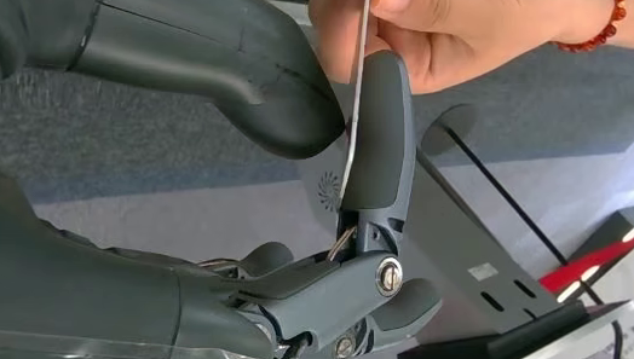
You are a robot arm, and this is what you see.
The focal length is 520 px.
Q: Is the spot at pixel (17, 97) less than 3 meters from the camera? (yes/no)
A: Yes.
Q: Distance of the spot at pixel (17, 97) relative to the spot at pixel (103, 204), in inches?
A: 19.1 inches.
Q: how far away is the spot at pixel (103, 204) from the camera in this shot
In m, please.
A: 1.645 meters.
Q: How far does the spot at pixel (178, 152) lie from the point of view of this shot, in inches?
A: 64.5 inches.
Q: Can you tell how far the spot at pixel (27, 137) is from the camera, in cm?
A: 133.9 centimeters.
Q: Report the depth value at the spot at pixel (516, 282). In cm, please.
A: 99.9 centimeters.
